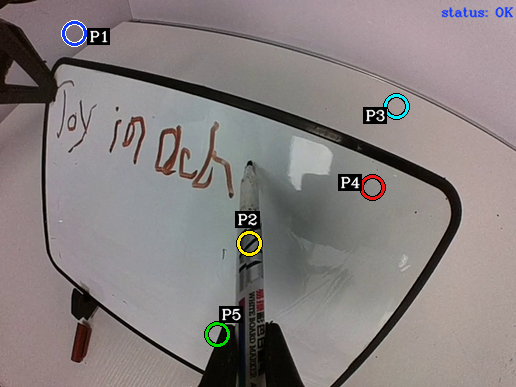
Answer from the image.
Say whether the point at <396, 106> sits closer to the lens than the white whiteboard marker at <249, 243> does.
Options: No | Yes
No
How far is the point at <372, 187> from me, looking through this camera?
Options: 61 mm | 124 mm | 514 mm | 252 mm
124 mm
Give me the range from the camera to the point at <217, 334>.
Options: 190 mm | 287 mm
190 mm
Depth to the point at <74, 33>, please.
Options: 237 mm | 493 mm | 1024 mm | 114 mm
493 mm
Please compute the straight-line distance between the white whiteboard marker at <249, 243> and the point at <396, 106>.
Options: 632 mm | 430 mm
430 mm
